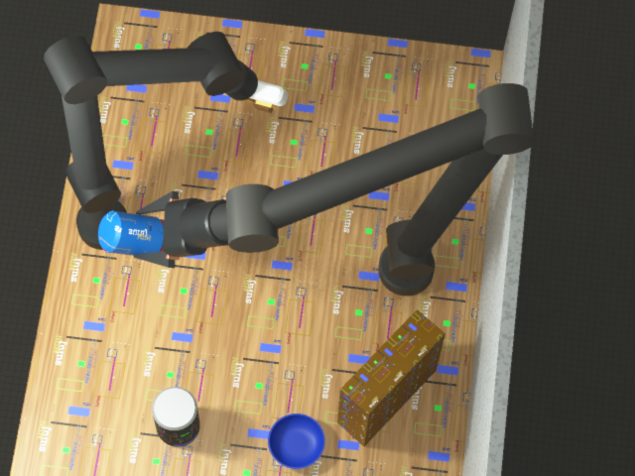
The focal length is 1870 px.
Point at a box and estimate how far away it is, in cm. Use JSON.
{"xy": [390, 378], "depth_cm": 296.7}
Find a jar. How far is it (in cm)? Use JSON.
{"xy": [130, 233], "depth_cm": 295.8}
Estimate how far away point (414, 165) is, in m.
2.683
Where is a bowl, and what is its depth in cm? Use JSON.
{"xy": [296, 440], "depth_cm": 312.6}
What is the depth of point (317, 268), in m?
3.244
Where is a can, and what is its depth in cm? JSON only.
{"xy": [176, 416], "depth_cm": 302.8}
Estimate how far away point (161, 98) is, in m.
3.359
